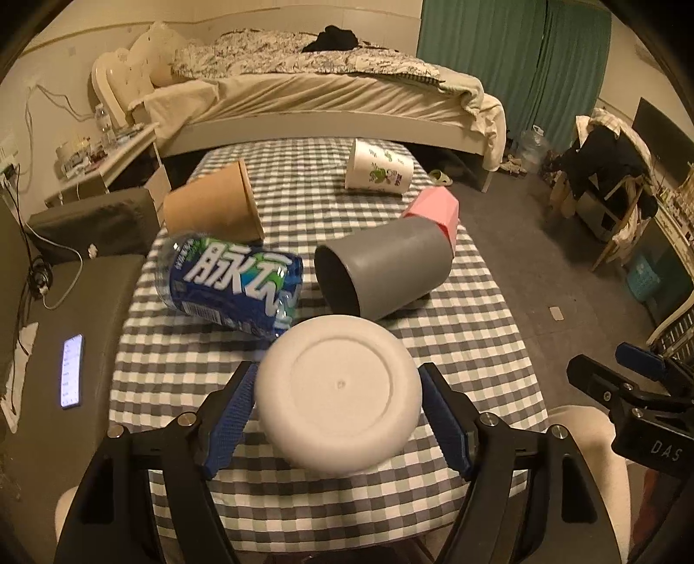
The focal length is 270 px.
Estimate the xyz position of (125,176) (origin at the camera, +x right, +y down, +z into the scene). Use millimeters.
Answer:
(-937, -533, 815)

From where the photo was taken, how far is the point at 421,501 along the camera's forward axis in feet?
0.457

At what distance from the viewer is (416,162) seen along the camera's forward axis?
419 mm

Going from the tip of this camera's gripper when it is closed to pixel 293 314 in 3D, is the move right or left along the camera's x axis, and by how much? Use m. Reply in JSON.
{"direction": "left", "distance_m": 0.035}

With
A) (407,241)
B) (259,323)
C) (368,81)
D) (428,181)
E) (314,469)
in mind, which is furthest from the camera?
(368,81)

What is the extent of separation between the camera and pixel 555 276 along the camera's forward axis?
3.327ft

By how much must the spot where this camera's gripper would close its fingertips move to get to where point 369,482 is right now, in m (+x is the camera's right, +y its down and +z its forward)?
(0.022, 0.091, 0.019)

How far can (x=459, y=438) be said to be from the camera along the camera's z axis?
68 millimetres

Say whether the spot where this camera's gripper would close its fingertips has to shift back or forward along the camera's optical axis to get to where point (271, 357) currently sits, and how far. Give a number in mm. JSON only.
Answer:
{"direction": "back", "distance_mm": 31}

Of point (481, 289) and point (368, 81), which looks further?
point (368, 81)

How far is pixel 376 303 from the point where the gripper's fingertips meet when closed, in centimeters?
6.4

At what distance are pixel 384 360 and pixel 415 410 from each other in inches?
0.91

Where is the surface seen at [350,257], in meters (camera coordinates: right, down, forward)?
(0.009, -0.026, 0.175)

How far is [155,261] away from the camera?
0.250m

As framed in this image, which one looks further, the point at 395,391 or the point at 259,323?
the point at 259,323

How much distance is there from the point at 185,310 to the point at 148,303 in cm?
7.8

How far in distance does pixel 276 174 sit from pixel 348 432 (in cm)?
37.0

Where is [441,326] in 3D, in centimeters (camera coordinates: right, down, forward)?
(9.4, 2.6, 22.6)

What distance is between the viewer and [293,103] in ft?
3.105

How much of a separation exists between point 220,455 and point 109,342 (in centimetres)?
54.8

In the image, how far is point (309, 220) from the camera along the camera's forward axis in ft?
0.982

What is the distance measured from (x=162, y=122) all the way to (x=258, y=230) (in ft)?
4.027

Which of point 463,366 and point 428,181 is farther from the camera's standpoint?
point 428,181

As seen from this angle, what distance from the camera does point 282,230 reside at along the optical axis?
0.942 ft

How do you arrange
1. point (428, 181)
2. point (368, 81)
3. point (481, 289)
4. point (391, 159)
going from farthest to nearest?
point (368, 81), point (428, 181), point (391, 159), point (481, 289)

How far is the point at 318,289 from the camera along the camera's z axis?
0.242 meters
